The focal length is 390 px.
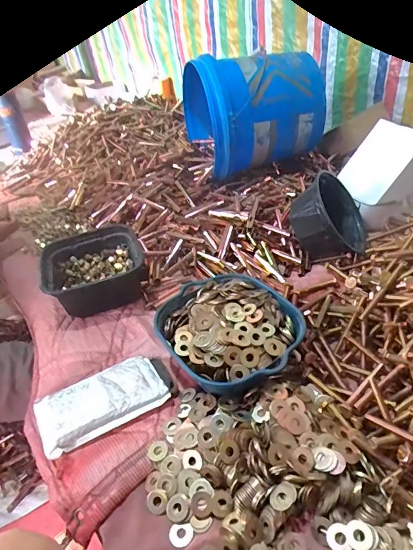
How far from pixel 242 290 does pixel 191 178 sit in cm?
44.9

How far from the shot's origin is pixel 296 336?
1.742 ft

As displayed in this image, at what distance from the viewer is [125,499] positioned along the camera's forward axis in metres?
0.438

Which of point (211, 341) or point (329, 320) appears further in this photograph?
point (329, 320)

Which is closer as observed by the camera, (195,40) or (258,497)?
(258,497)

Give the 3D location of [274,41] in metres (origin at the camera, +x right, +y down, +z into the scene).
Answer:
(0.209, -0.720, 1.205)

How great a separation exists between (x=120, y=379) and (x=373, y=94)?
943 millimetres

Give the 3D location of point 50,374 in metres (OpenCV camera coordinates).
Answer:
(-0.240, 0.153, 0.599)

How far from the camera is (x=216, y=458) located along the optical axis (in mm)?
440

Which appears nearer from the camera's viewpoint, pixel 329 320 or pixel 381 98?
pixel 329 320

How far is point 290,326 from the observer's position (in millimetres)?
539

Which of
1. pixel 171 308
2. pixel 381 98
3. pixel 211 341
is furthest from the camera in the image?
pixel 381 98

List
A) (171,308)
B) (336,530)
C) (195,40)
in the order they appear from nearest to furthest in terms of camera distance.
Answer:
(336,530) < (171,308) < (195,40)

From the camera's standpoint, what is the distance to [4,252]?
834 millimetres

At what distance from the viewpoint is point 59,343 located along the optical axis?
62.2cm

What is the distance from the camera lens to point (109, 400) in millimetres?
506

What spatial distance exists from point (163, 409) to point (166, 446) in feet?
0.165

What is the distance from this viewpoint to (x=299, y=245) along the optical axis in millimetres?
750

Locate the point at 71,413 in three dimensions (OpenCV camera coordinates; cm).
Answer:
(-17.3, 17.7, 49.9)

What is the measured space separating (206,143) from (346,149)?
1.197 ft

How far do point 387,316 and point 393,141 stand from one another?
41.3 cm

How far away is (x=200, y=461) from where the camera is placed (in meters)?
0.451

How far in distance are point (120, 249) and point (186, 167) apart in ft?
1.063
